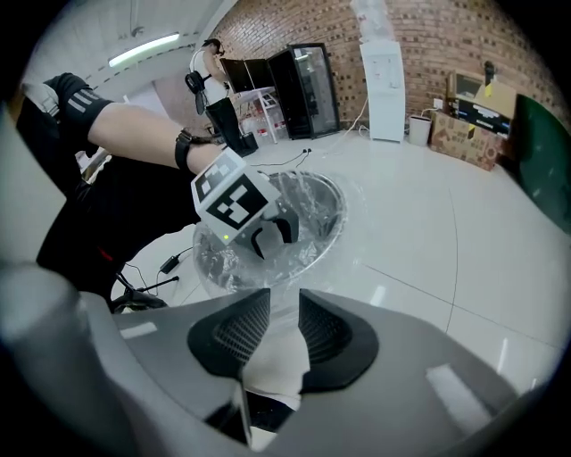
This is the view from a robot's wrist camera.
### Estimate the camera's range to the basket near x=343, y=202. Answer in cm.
17.2

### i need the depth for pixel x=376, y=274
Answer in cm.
34.7

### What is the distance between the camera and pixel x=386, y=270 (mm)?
342

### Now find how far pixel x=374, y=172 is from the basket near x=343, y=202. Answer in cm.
72.2

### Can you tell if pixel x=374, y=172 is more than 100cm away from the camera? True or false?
false

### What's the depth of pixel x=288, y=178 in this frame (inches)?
10.8

